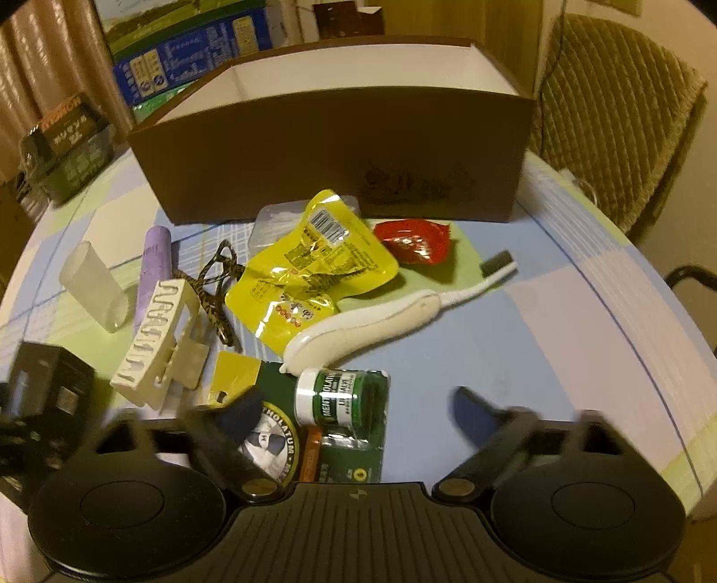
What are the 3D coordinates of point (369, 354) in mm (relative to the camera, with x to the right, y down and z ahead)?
(8, 28, 212)

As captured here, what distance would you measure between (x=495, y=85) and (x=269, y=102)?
224 millimetres

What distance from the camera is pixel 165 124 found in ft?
0.71

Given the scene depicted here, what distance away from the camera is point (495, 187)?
0.24 metres

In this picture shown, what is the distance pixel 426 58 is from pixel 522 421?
0.45 metres

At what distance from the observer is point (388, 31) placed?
54.4 centimetres

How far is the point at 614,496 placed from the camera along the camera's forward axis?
0.141ft

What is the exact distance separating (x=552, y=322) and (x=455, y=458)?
118 millimetres

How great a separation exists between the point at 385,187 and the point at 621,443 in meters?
0.24

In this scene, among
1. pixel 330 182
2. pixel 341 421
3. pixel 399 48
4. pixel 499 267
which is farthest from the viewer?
pixel 399 48

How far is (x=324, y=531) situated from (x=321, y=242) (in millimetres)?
204

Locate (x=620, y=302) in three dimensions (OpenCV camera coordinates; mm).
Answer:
(210, -6, 207)

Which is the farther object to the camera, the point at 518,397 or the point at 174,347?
the point at 174,347

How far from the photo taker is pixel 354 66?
14.40 inches

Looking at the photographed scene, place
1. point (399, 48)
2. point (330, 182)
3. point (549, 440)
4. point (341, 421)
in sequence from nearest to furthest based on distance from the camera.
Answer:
point (549, 440)
point (341, 421)
point (330, 182)
point (399, 48)

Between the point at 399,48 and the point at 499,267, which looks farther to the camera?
the point at 399,48

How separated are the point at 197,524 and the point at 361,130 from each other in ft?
0.79

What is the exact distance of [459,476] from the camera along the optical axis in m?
0.06

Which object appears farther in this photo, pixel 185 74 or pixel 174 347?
pixel 185 74

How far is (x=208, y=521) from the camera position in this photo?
45 millimetres

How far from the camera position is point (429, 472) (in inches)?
6.44

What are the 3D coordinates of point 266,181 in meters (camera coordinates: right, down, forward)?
(-0.077, -0.110, 0.265)

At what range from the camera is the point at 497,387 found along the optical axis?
18.7 cm
